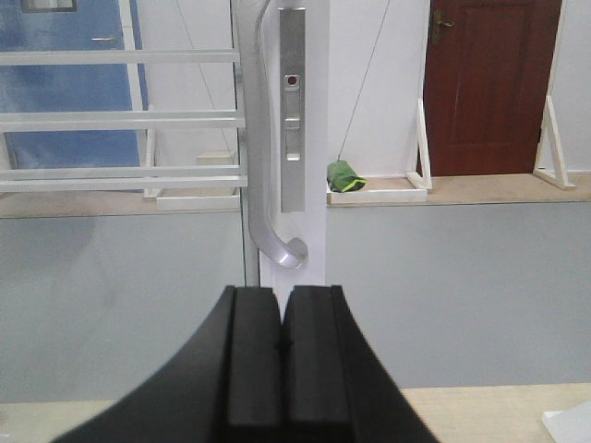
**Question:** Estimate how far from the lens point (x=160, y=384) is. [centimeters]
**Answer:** 7.6 cm

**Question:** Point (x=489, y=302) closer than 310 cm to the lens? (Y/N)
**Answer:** Y

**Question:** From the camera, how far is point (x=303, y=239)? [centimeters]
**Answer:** 53.4 cm

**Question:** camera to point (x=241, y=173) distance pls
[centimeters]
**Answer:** 54.3 cm

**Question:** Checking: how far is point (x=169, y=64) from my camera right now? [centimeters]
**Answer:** 50.2 cm

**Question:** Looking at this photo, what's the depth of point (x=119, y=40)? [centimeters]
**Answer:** 49.3 cm

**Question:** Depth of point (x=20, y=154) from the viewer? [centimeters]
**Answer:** 53.4 cm

